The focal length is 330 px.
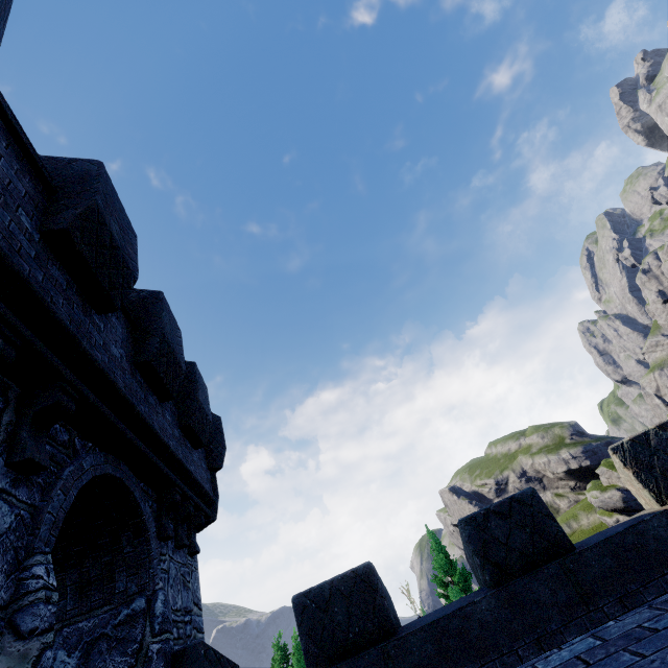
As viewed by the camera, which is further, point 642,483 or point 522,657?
point 642,483

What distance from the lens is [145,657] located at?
16.0 ft

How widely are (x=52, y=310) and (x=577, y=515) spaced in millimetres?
74582

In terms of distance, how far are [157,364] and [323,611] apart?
4762 mm

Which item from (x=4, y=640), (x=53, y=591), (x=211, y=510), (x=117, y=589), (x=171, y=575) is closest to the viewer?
(x=4, y=640)

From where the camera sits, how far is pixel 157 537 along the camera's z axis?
6152mm

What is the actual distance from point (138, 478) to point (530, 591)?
250 inches

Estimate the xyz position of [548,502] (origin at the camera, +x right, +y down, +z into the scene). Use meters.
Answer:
(43.27, 34.00, 67.38)

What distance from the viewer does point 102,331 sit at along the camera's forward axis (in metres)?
4.75

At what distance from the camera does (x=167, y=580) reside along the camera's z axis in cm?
614

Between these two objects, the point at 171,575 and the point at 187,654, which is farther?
the point at 171,575

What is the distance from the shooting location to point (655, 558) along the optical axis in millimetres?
4480

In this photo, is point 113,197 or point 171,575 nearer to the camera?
point 113,197

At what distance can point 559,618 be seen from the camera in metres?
4.32

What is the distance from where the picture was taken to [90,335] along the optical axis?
4328 mm

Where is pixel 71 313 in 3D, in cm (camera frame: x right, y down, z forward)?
(-313, -24, 398)

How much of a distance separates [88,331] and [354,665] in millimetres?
5588

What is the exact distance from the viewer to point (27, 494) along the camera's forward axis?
10.8 feet

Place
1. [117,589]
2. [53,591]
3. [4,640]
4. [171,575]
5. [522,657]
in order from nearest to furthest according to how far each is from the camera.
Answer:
[4,640], [53,591], [522,657], [117,589], [171,575]

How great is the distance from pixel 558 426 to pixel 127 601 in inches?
3527

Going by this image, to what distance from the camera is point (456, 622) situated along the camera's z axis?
4.47 m

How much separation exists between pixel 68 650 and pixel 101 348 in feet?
14.8

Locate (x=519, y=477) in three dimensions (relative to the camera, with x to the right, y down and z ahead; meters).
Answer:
(40.49, 31.37, 73.00)
